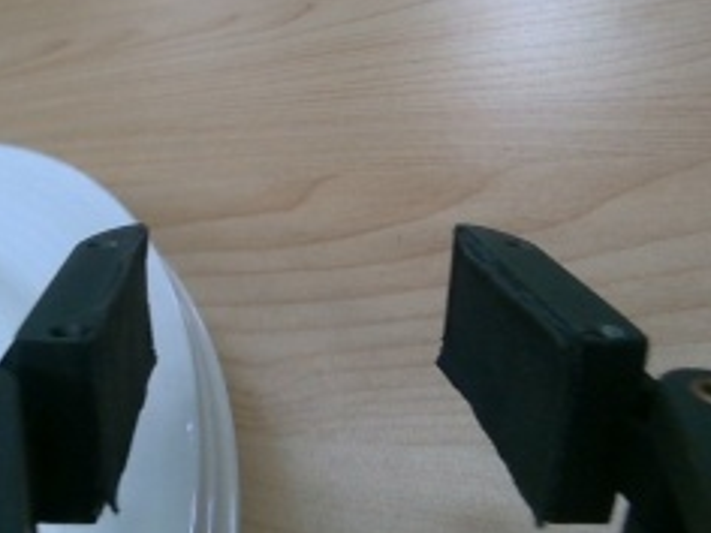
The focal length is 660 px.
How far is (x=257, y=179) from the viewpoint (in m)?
0.214

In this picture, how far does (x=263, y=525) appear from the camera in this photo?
15.2cm

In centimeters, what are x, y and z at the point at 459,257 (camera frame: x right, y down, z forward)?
(1.5, -0.1, 10.0)

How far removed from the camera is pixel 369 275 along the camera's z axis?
0.186 m

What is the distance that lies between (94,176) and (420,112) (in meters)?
0.118

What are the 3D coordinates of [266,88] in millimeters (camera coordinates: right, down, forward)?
(-33, -66, 240)

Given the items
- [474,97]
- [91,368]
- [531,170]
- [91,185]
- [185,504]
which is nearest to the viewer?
[91,368]

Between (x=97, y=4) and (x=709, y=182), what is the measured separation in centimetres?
26.5

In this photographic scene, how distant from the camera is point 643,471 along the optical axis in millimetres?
77

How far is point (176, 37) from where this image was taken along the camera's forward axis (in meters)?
0.269

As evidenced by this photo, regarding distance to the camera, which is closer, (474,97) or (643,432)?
(643,432)

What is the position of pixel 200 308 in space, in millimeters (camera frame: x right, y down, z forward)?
(-46, 12, 189)

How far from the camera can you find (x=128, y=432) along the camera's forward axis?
0.269 ft

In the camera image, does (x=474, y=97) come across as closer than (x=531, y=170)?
No

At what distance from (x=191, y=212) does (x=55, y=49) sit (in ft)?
0.456

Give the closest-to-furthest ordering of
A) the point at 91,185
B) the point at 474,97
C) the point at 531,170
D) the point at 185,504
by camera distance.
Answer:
the point at 185,504
the point at 91,185
the point at 531,170
the point at 474,97

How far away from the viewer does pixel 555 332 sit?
0.078m

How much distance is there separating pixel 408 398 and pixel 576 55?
0.424ft

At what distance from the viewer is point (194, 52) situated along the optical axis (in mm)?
261

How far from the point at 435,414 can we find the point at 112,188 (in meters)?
0.137

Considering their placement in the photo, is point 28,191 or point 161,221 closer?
point 28,191

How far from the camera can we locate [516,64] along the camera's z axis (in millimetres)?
225

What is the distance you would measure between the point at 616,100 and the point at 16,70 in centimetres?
24.7
